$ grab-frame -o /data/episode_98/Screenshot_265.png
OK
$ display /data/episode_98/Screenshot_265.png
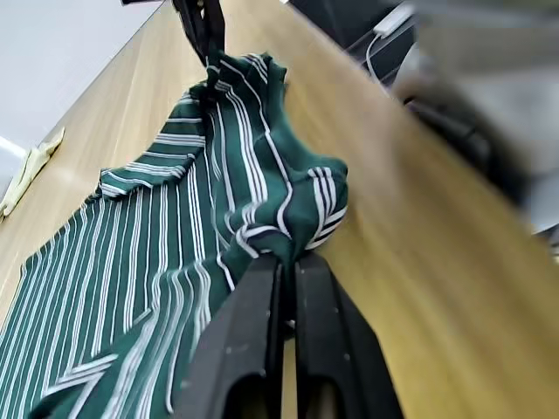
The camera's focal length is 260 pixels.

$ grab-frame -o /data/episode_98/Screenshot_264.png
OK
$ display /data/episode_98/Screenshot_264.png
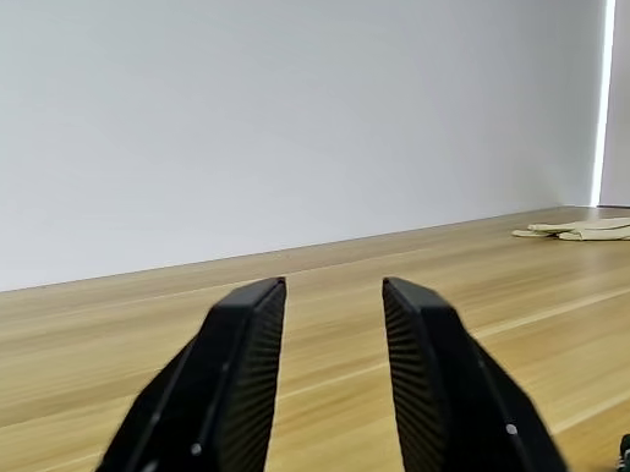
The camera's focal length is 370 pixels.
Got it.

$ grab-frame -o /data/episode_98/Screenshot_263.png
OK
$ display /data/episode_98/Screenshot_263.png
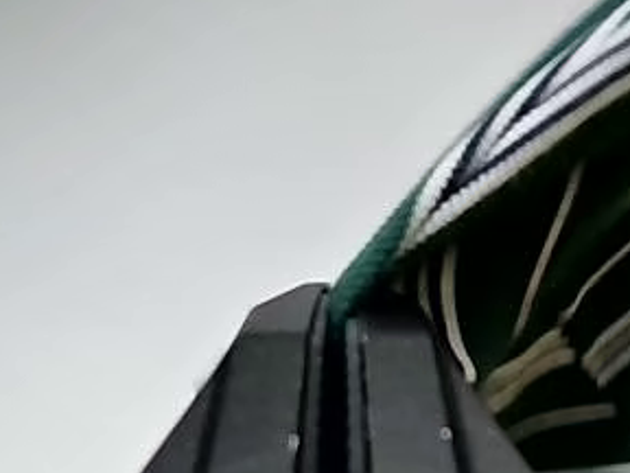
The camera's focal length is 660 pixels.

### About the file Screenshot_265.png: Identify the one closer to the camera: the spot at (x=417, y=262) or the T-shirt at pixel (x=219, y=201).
the spot at (x=417, y=262)

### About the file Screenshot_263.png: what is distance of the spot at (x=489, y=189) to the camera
about 87 millimeters

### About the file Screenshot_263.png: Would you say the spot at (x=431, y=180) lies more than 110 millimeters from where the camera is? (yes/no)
no

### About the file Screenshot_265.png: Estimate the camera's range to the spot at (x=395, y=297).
about 110 millimeters

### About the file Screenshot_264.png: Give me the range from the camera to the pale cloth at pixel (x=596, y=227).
about 674 millimeters

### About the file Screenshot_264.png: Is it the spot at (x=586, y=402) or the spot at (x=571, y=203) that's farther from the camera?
the spot at (x=571, y=203)

